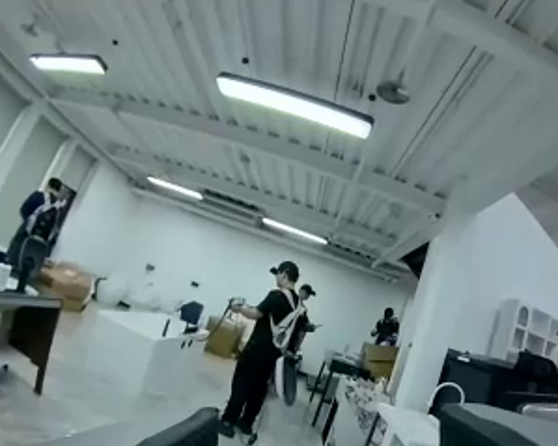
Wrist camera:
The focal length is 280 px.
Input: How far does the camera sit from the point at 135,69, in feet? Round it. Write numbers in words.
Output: nine feet
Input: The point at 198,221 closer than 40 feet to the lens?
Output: yes
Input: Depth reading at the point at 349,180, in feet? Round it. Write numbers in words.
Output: ten feet
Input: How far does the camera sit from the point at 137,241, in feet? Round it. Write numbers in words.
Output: eighteen feet
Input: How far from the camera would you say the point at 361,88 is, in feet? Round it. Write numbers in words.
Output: seven feet
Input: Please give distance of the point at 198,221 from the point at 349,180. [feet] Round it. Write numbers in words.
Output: eleven feet
